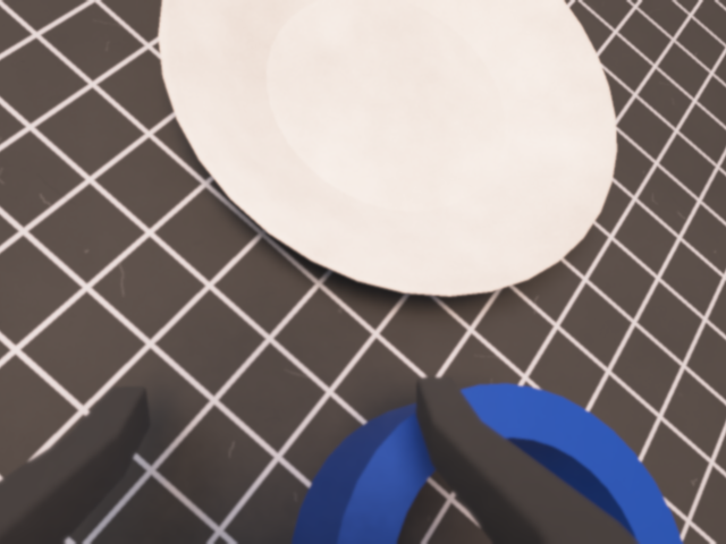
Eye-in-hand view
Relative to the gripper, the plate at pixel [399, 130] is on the right.
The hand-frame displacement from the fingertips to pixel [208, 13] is 0.031 m to the left, 0.105 m up and 0.108 m forward.
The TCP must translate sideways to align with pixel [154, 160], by 0.050 m to the left.
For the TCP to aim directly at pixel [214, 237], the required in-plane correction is 0.028 m to the left and 0.026 m up.
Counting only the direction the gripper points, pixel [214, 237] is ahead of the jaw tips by 0.074 m.
